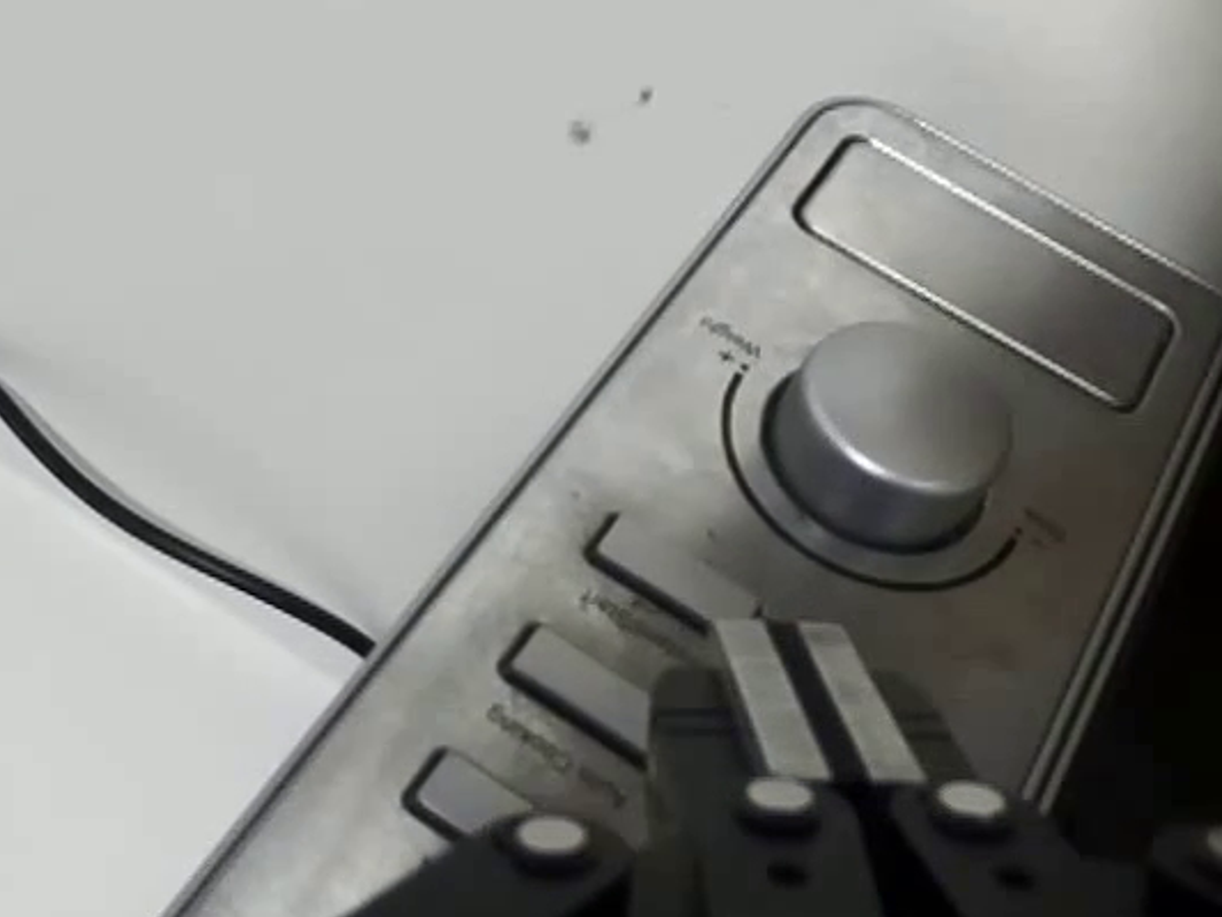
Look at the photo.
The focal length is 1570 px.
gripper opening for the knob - 0.031 m
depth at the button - 0.194 m
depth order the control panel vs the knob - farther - The knob
